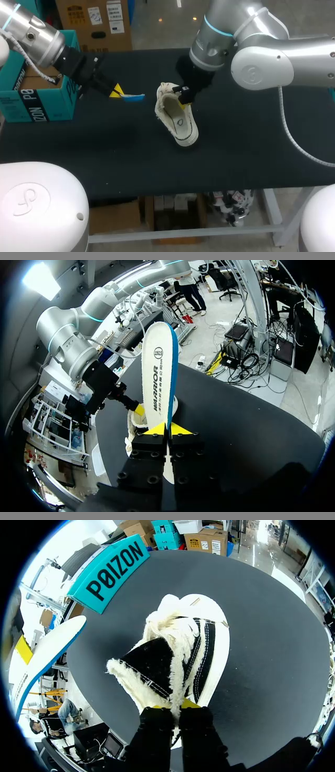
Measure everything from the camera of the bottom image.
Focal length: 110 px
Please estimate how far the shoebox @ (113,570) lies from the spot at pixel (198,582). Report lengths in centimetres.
29.9 centimetres
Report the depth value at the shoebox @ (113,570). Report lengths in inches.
10.2 inches
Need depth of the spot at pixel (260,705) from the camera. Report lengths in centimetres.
16.2 centimetres
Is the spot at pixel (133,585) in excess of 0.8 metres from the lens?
No
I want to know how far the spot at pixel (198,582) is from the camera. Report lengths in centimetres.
25.6 centimetres
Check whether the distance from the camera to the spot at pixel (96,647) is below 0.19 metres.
No
